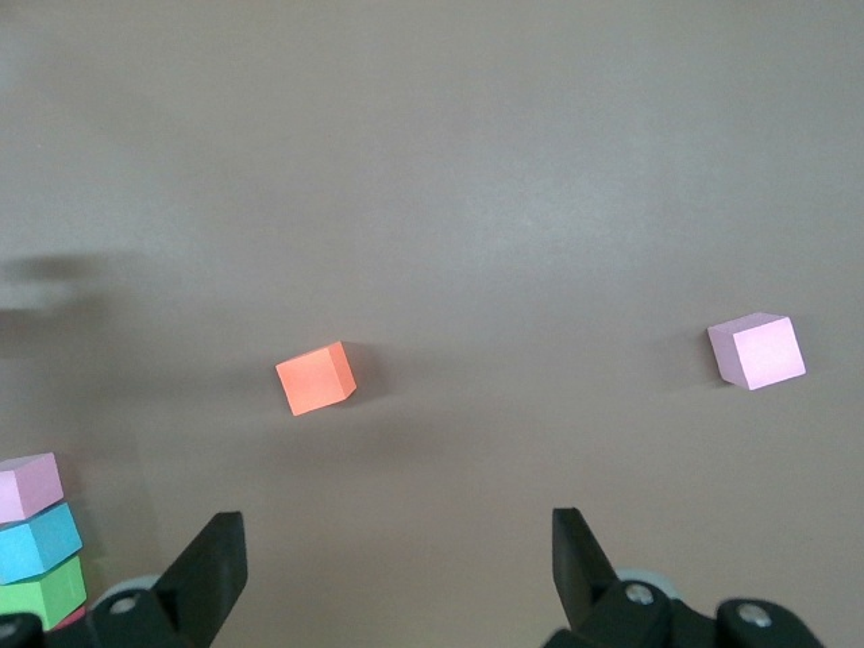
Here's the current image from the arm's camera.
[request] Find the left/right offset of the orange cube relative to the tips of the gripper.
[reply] 0.113 m to the left.
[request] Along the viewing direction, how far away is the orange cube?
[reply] 0.560 m.
